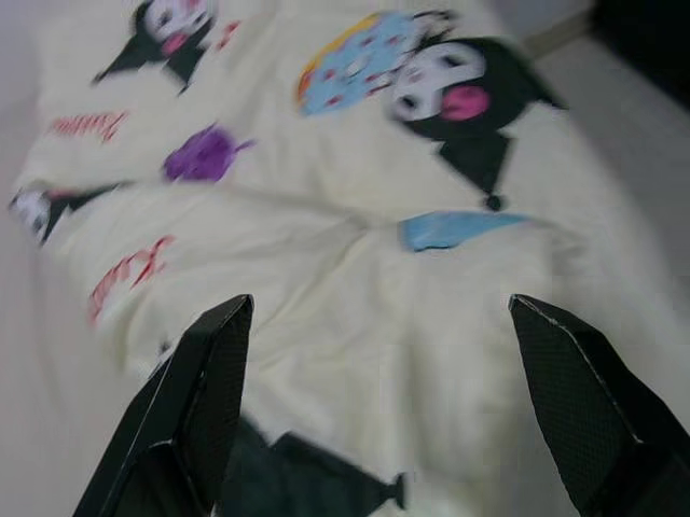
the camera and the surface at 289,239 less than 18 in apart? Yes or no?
Yes.
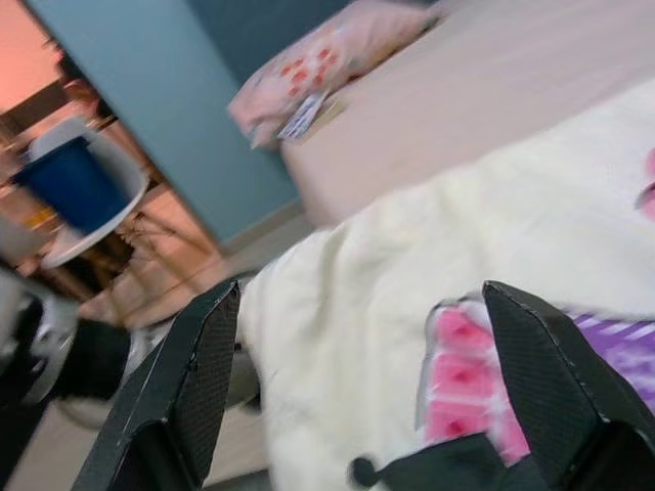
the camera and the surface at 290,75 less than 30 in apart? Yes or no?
No.
